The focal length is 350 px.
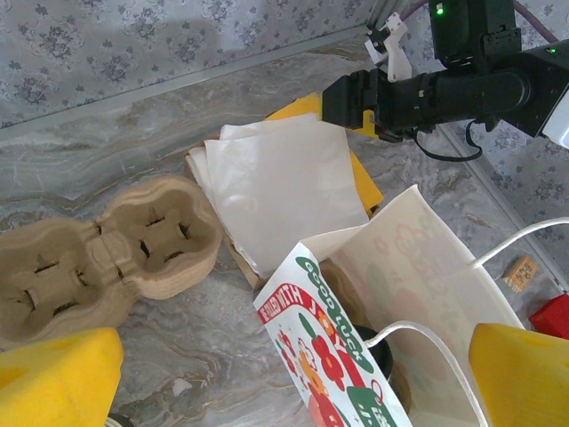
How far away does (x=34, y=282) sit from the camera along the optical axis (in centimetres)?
33.1

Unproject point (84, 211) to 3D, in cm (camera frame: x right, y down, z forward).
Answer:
(-27.8, -0.4, 47.0)

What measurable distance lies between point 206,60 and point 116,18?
0.17m

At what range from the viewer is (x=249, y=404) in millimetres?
423

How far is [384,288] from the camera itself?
0.38 metres

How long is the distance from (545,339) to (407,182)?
544 millimetres

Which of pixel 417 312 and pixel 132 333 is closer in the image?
pixel 417 312

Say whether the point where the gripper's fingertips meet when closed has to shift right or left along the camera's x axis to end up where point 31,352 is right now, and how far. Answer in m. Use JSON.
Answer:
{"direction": "left", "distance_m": 0.057}

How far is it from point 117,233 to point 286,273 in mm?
174

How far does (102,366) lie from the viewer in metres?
0.09

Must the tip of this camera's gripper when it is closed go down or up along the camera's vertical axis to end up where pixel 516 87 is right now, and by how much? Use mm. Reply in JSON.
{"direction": "up", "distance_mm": 140}

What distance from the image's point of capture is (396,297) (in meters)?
0.37

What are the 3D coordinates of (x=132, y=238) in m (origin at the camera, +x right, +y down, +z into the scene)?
(-0.161, 0.026, 0.359)

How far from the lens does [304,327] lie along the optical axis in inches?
11.77

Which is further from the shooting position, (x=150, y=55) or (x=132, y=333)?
(x=150, y=55)

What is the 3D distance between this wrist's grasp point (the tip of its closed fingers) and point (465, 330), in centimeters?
26.0

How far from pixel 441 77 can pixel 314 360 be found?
0.31 metres

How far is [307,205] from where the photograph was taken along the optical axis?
49.2cm

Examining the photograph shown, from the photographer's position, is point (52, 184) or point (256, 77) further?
point (256, 77)

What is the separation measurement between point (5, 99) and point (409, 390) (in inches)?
25.67

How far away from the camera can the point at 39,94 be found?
1.623ft

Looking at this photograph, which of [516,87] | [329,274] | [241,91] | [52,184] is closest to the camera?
[516,87]

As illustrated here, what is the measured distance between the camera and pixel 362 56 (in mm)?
690

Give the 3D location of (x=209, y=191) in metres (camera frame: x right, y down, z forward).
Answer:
(-0.105, -0.030, 0.463)

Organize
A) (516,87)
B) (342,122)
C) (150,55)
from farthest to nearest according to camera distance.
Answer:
(150,55)
(342,122)
(516,87)

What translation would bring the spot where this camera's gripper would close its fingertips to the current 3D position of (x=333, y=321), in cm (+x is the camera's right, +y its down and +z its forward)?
(3.0, 4.0, 14.9)

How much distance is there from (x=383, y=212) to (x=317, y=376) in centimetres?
16.4
